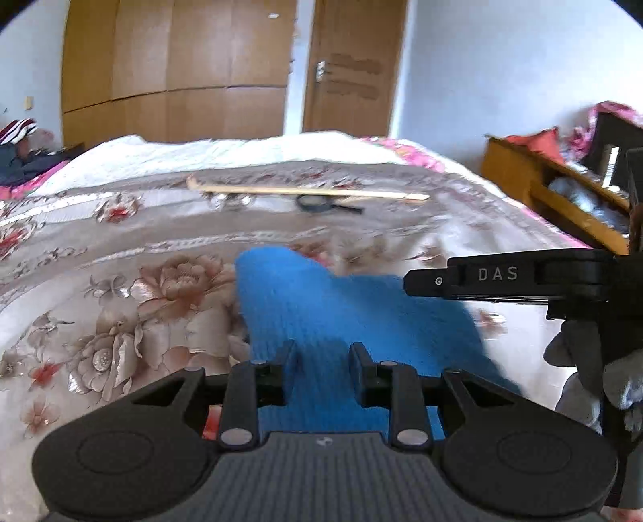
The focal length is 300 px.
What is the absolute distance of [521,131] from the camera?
4.706 ft

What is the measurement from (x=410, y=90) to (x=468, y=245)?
2720mm

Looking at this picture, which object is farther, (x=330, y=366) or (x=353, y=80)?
(x=353, y=80)

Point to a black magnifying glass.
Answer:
(322,203)

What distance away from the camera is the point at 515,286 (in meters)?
0.111

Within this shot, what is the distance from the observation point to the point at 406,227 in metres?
0.414

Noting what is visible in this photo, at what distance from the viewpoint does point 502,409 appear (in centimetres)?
6.3

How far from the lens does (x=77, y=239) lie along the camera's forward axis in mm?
345

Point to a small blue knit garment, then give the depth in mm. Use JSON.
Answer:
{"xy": [322, 305], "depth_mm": 212}

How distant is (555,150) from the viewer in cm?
100.4

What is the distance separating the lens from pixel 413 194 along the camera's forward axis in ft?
1.745

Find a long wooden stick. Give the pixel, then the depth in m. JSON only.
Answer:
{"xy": [306, 192], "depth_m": 0.533}

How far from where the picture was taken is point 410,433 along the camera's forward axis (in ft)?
0.198

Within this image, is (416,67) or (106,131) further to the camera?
(416,67)

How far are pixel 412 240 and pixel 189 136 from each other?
1.906 metres

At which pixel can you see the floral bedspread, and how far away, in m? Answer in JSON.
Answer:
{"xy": [121, 281], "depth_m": 0.263}

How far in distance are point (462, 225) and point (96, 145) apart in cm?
221.7

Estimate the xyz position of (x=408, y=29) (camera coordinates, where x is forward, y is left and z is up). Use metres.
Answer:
(2.071, -0.817, 2.405)

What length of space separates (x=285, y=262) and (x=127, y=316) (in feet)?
0.510

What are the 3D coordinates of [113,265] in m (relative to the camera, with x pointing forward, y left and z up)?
(0.283, 0.241, 0.014)

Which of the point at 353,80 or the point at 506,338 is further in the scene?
the point at 353,80
